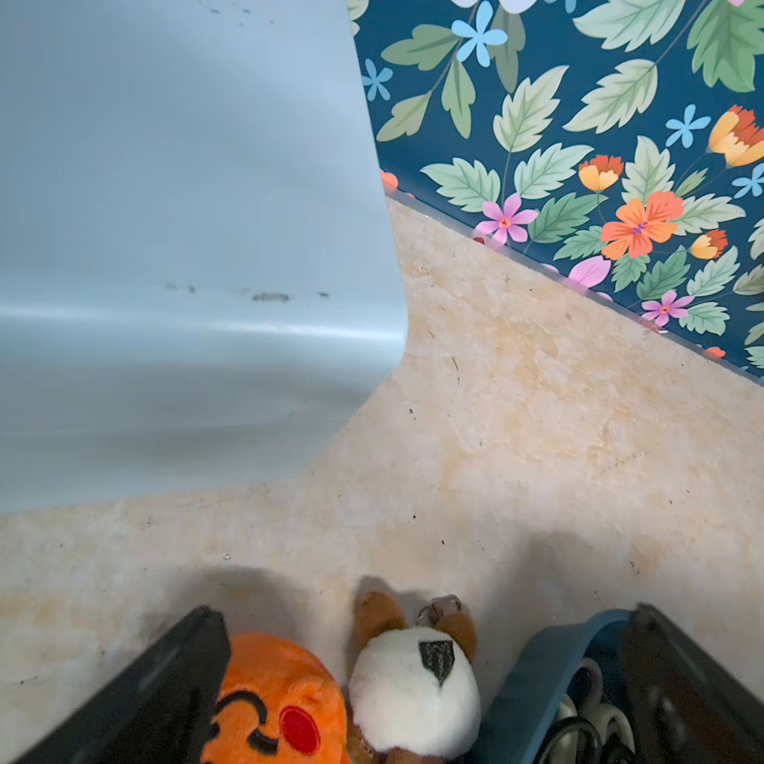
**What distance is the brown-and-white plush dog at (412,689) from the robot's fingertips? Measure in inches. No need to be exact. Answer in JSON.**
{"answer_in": 6}

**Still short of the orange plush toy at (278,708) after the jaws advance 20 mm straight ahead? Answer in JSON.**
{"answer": true}

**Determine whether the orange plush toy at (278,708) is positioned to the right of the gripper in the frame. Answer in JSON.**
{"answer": false}

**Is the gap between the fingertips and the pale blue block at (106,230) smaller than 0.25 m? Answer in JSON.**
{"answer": true}

